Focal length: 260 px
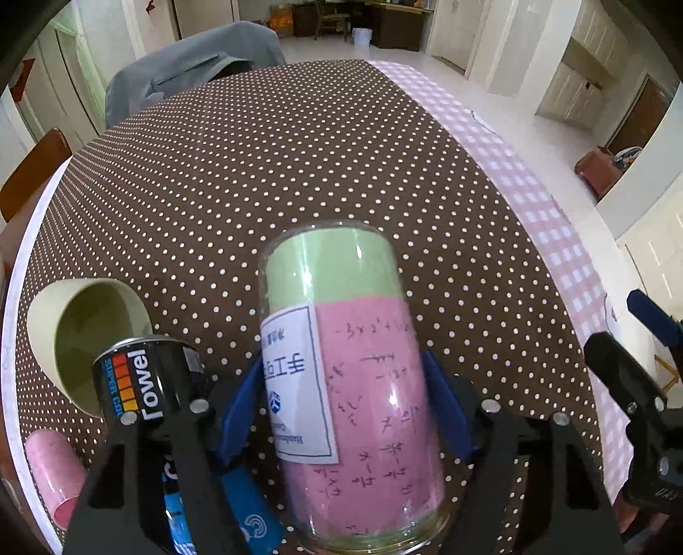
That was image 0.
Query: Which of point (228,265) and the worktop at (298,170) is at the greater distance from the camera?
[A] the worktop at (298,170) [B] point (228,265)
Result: A
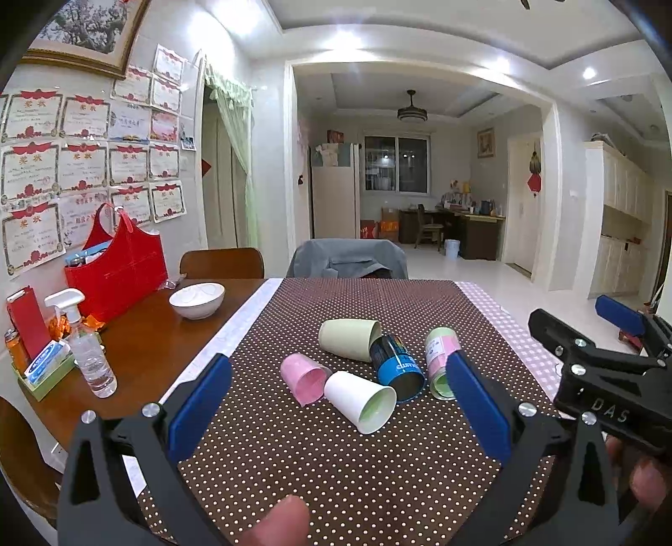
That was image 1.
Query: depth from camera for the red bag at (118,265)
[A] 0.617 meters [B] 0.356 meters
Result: A
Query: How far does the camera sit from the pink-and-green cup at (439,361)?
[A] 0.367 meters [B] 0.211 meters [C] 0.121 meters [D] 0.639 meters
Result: A
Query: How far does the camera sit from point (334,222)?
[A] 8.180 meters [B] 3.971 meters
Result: B
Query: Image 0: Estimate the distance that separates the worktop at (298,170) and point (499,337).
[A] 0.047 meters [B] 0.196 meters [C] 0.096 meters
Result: B
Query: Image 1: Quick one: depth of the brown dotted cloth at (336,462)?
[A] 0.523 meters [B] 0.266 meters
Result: B
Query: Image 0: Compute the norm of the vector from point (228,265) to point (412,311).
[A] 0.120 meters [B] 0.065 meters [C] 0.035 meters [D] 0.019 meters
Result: A
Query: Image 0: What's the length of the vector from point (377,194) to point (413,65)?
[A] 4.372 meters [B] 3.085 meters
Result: B
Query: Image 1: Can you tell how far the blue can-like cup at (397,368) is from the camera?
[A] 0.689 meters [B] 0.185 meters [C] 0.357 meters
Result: C
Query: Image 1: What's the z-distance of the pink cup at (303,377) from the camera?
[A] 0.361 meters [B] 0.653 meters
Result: A
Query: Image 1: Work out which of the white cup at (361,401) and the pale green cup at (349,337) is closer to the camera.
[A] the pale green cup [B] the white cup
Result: B
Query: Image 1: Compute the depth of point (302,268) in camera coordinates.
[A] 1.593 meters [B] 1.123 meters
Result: B
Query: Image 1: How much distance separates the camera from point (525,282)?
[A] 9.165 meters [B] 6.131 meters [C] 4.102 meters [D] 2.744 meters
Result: D
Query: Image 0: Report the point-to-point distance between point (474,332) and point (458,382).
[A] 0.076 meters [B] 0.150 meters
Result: A
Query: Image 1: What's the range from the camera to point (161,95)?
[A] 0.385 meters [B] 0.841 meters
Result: B
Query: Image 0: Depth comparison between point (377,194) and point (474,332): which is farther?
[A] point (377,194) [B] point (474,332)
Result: A
